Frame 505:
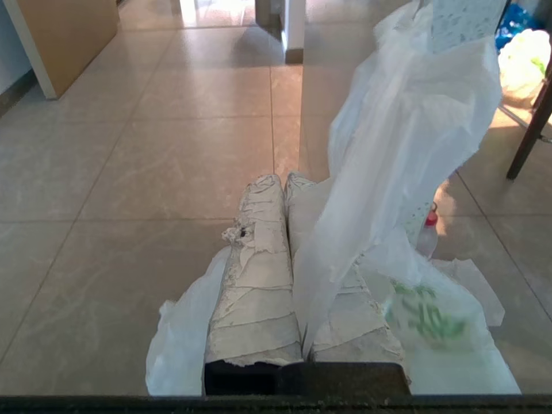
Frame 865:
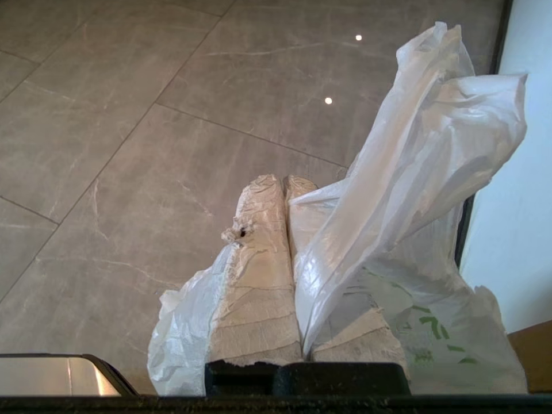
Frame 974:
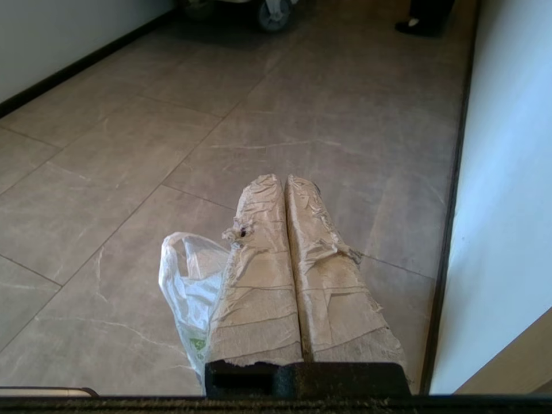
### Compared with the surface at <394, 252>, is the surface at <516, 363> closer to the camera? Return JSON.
{"value": true}

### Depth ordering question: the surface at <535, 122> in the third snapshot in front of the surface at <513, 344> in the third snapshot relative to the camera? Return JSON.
{"value": false}

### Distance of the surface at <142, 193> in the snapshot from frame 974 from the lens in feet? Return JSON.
{"value_ft": 4}

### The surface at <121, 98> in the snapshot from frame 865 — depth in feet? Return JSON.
{"value_ft": 3}

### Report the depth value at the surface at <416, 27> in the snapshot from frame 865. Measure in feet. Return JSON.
{"value_ft": 4}

